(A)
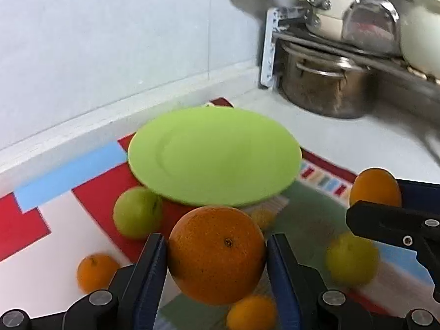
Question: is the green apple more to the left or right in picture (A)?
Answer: Left.

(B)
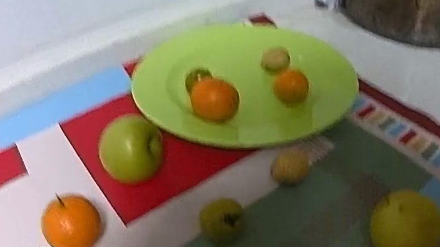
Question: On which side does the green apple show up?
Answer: Left.

